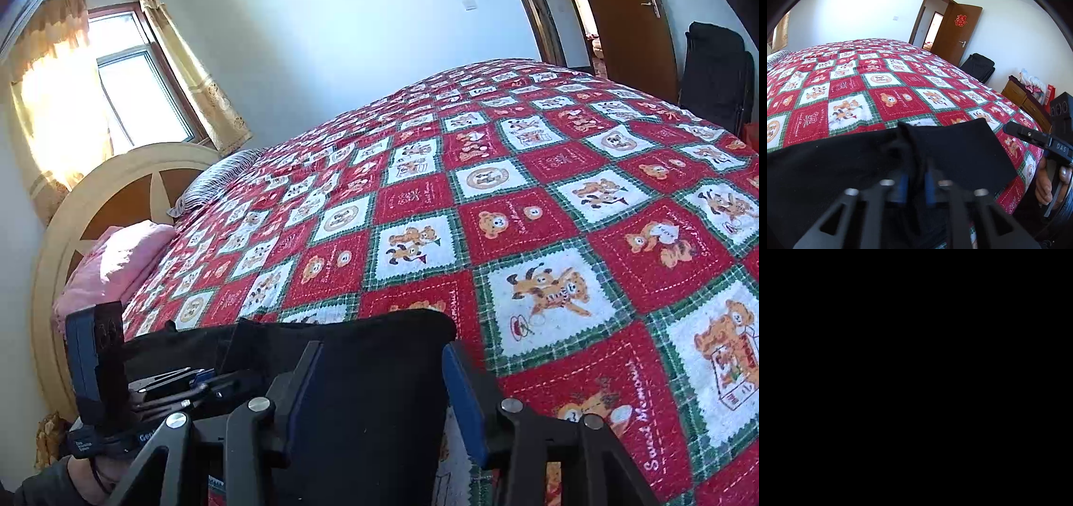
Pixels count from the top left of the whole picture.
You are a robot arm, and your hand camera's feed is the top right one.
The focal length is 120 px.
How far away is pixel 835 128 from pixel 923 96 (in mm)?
187

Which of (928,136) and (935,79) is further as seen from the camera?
(935,79)

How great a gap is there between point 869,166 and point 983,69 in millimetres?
2257

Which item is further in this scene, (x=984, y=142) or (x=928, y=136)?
(x=984, y=142)

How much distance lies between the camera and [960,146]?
0.165m

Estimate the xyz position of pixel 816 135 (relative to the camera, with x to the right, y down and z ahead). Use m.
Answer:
(-0.140, 0.006, 0.120)

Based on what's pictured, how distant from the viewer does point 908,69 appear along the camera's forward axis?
0.371 meters

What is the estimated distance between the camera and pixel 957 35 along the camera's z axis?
1763mm

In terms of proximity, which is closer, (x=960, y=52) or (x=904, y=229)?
(x=904, y=229)

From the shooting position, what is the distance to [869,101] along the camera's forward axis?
7.59 inches

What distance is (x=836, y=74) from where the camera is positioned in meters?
0.248

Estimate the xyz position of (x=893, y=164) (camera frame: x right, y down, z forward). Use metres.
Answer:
(-0.025, 0.036, 0.120)

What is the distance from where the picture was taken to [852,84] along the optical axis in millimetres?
222

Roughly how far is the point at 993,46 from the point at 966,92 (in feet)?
6.930

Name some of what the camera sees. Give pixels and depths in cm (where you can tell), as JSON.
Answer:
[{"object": "black bag", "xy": [979, 67], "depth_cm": 168.2}, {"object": "brown wooden door", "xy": [956, 33]}, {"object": "wooden dresser", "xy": [1021, 97]}, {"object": "red paper ornament", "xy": [960, 20]}]

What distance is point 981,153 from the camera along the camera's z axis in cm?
16.7

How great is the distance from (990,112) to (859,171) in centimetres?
35.6

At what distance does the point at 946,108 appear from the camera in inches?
9.69
